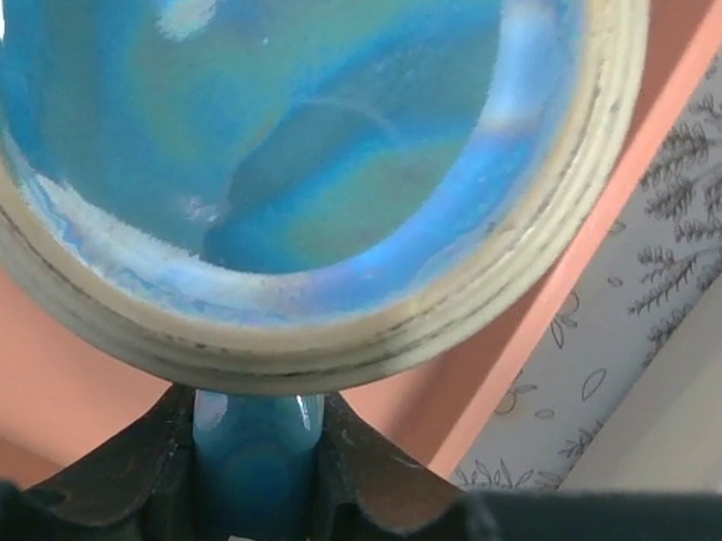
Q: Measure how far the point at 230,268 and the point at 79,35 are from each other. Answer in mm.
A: 35 millimeters.
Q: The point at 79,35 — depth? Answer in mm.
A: 80 millimeters.
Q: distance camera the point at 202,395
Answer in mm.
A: 101 millimeters.
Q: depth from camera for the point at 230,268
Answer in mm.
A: 83 millimeters.
